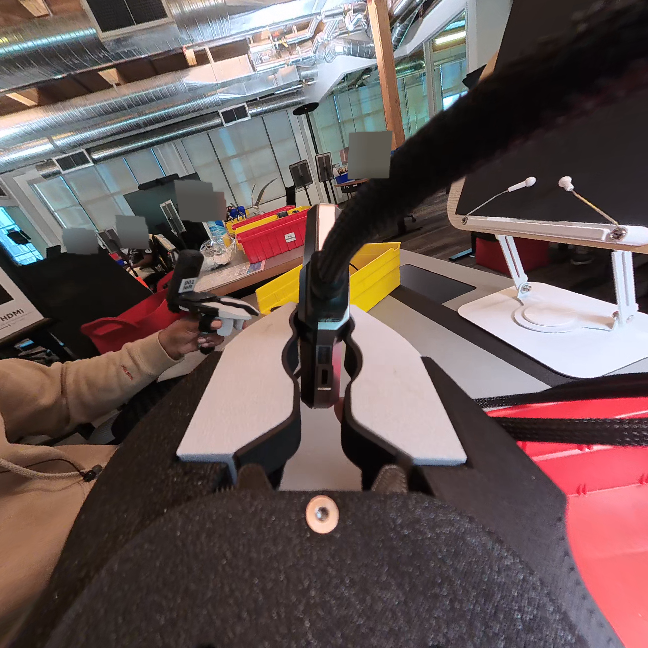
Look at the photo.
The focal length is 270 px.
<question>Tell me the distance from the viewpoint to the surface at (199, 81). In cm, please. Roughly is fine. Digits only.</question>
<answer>451</answer>
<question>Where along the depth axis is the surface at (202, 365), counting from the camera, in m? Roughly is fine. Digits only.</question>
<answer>0.09</answer>
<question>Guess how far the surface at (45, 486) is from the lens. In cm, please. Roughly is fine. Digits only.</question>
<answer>33</answer>
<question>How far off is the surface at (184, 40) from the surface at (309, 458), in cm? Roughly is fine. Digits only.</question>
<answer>424</answer>
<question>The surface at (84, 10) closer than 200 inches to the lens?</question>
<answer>yep</answer>
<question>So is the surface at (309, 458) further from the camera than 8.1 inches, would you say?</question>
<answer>yep</answer>
